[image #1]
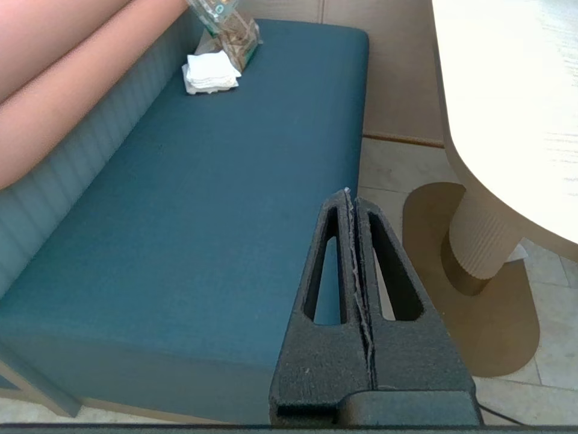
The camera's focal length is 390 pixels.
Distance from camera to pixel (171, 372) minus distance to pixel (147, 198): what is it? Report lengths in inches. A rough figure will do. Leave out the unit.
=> -6
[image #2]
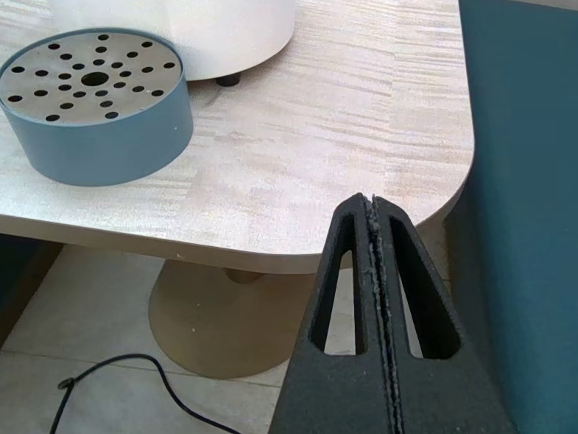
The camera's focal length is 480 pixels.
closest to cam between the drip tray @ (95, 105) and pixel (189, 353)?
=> drip tray @ (95, 105)
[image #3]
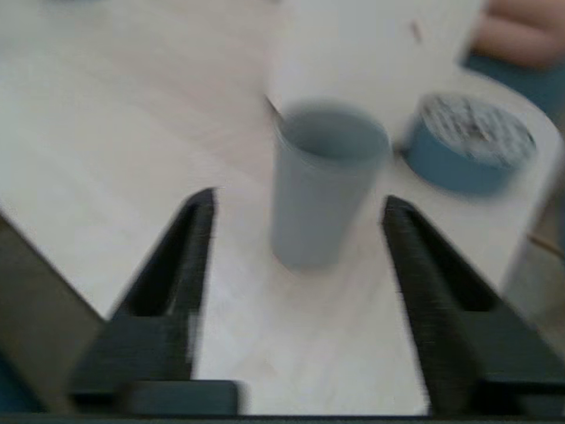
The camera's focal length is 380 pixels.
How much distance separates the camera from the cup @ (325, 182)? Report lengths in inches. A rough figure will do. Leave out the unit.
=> 10
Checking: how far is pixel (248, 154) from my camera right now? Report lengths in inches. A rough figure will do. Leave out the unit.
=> 18
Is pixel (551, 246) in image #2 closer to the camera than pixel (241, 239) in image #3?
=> no
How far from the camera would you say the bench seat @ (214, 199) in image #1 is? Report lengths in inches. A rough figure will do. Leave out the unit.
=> 32
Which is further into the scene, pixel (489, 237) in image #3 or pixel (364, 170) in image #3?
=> pixel (489, 237) in image #3
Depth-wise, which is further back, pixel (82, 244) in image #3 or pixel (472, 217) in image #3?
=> pixel (472, 217) in image #3
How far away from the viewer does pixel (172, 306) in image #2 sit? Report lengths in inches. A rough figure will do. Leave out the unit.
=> 44
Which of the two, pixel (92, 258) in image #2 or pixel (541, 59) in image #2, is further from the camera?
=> pixel (92, 258) in image #2
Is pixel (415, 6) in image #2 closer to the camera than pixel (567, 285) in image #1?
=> yes
